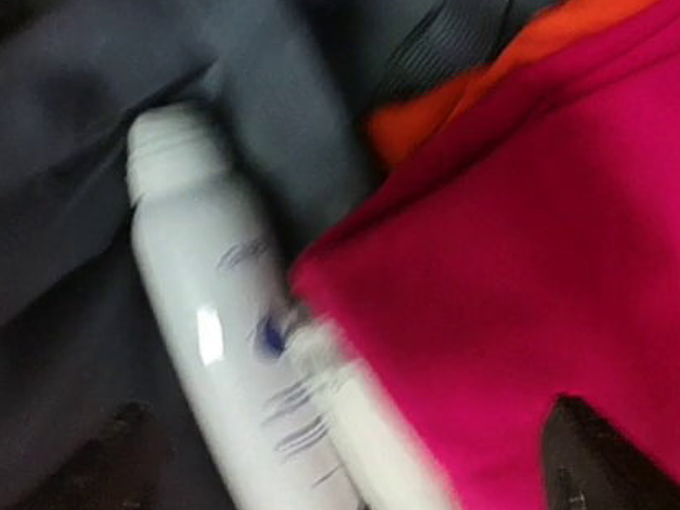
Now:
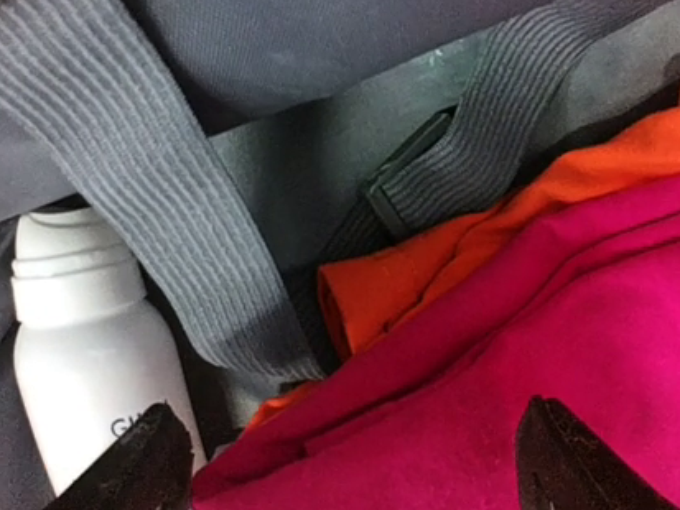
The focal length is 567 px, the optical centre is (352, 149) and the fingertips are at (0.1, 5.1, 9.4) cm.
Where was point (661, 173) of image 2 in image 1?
[597, 29]
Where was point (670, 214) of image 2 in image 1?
[610, 59]
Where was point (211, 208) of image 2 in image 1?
[297, 60]
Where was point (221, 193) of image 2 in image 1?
[304, 50]
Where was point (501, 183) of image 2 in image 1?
[485, 50]
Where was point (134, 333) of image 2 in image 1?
[230, 191]
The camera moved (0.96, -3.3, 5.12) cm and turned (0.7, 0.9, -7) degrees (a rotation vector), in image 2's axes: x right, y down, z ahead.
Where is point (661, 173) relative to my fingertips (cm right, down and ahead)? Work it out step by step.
Same point in image 1: (597, 29)
Lens distortion: too large to triangulate
Estimated depth ≈ 11.6 cm
Right of the camera ≈ 7.0 cm
Down from the camera ≈ 0.6 cm
From the fingertips = (right, down, depth) - fingertips = (7.0, 0.6, 11.6) - (0.1, 5.1, 9.4) = (6.9, -4.5, 2.2) cm
Between the fingers? no
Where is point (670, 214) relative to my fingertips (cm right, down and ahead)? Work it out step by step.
Same point in image 1: (610, 59)
Lens distortion: too large to triangulate
Estimated depth ≈ 11.6 cm
Right of the camera ≈ 7.3 cm
Down from the camera ≈ 1.5 cm
From the fingertips = (right, down, depth) - fingertips = (7.3, 1.5, 11.6) - (0.1, 5.1, 9.4) = (7.2, -3.6, 2.2) cm
Between the fingers? no
